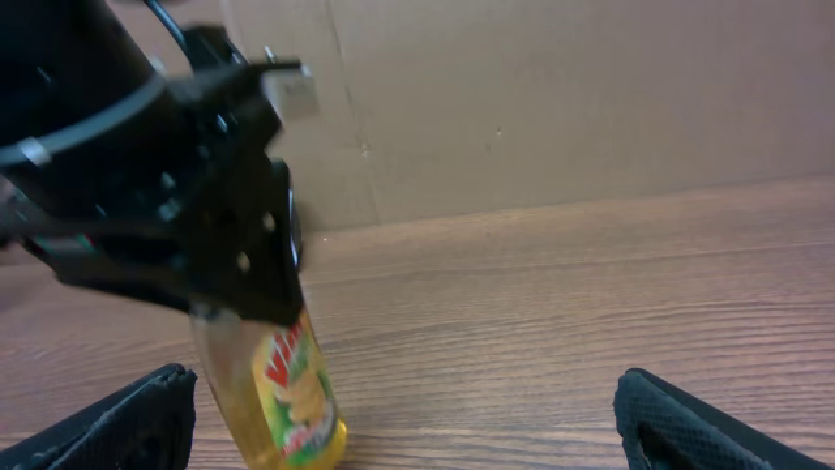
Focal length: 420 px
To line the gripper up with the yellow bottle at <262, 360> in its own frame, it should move 7 cm left and 7 cm down.
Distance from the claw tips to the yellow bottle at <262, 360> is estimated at 13 cm.
